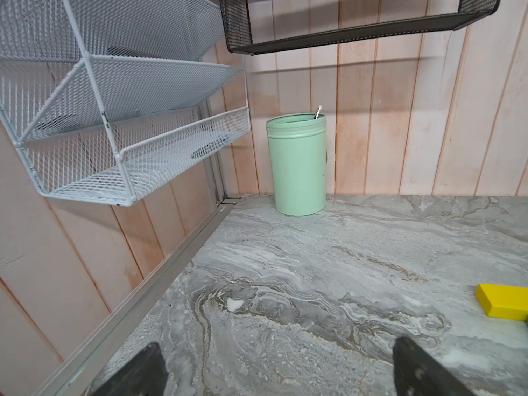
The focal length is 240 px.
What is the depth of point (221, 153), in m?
0.576
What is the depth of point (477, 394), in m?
0.185
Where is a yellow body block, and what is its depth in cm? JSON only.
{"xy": [507, 302], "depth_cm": 23.3}
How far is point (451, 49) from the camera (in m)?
0.399
